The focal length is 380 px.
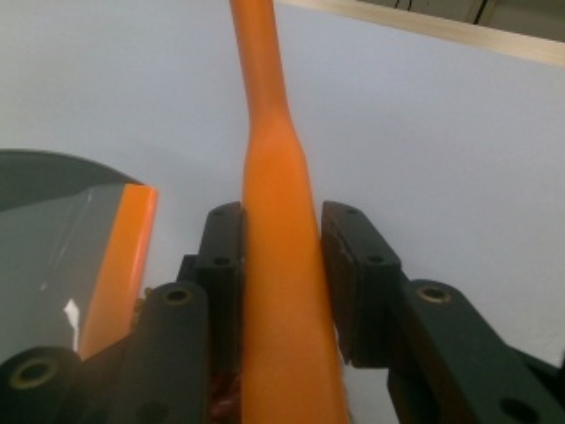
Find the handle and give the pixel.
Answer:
[276, 219]

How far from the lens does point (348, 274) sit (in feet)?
0.270

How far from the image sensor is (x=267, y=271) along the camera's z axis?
0.091 metres

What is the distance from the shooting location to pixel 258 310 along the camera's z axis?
8.5 cm

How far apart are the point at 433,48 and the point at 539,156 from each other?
137 millimetres

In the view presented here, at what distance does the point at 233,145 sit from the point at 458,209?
5.00 inches

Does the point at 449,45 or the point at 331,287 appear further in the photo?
the point at 449,45

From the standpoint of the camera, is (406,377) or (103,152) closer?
(406,377)

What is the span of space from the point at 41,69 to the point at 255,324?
29.5 cm

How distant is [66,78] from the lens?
10.58 inches

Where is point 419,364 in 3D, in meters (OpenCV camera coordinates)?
(0.022, 0.024, 0.063)

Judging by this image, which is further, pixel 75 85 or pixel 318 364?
pixel 75 85

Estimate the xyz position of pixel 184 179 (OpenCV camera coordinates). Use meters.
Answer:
(-0.054, -0.018, 0.207)

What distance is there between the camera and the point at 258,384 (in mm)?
75

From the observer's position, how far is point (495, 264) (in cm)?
18.3

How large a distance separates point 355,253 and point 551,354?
12.3 centimetres

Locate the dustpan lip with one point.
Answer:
(122, 257)

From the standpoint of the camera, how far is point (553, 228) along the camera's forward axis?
200 millimetres

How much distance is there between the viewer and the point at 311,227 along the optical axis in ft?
0.345
